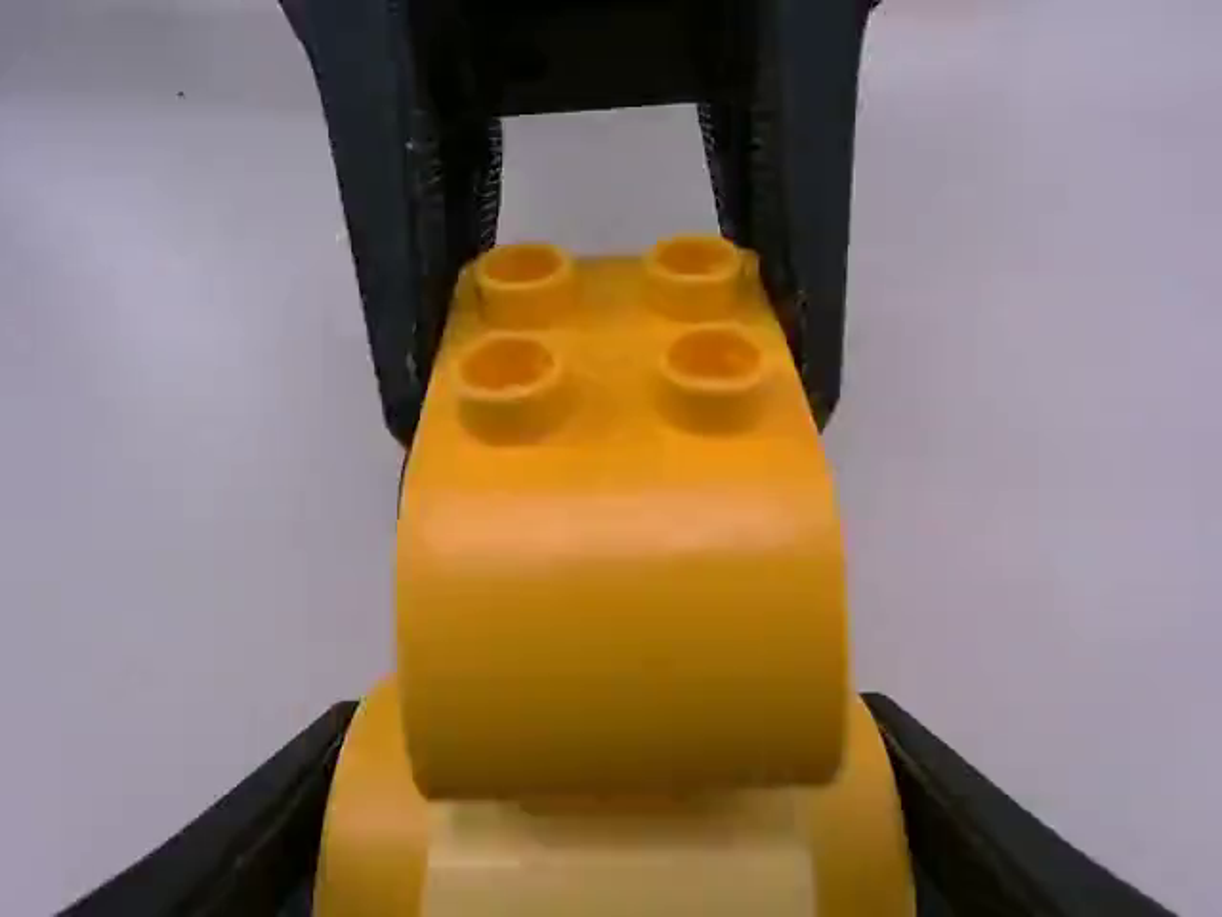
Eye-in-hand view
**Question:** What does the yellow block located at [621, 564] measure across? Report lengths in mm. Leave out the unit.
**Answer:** 32

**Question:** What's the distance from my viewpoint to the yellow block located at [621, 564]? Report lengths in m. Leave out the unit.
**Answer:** 0.054

